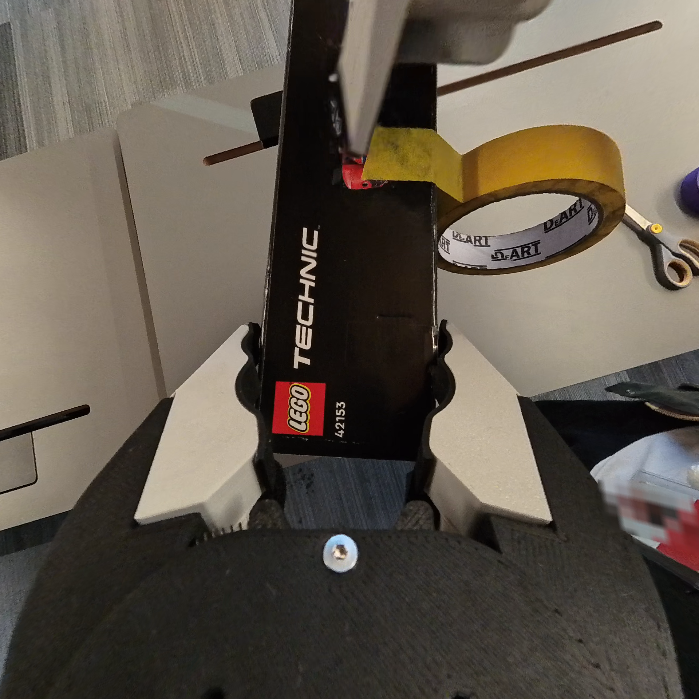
### Given the long black toy box seen at (351, 302) and the table seen at (529, 332), return the one closer to the camera.
The long black toy box, it seems.

### Who's closer to the camera, point (33, 11) or point (88, 208)?
Looks like point (88, 208).

### If I'm looking through this camera, how far away is point (445, 44)?
Roughly 11.0 centimeters from the viewpoint.

### How much distance lies between the long black toy box seen at (351, 302) and the table seen at (529, 332), point to point?
47.5 centimeters or so.

